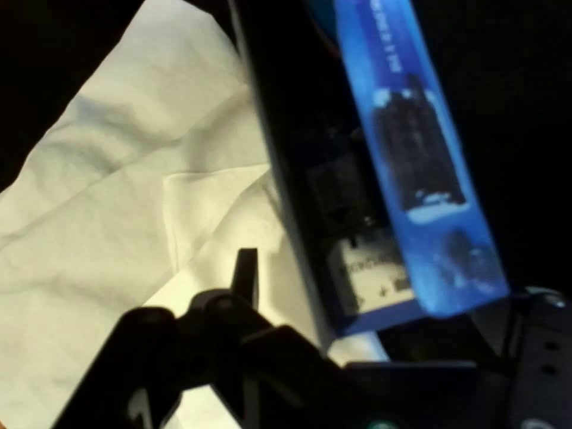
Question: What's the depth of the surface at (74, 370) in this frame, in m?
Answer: 0.229m.

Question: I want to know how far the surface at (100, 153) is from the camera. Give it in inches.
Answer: 9.7in.

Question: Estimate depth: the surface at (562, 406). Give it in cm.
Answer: 7.7cm.

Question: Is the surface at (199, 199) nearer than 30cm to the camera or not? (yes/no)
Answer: Yes.

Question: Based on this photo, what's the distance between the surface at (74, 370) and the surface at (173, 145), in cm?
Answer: 13.0cm.

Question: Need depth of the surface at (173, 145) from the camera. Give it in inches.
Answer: 9.4in.

